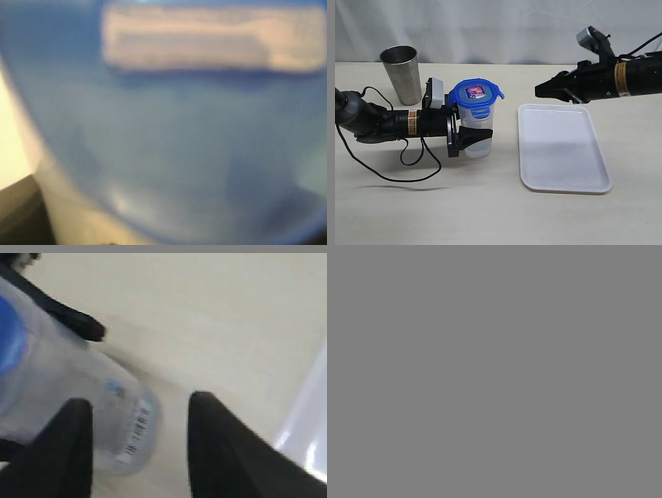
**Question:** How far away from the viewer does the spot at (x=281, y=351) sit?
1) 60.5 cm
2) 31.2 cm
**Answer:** 2

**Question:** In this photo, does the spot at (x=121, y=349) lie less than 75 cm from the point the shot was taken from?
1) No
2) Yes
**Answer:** 2

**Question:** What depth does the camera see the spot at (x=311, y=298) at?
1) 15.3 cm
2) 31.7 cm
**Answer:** 2

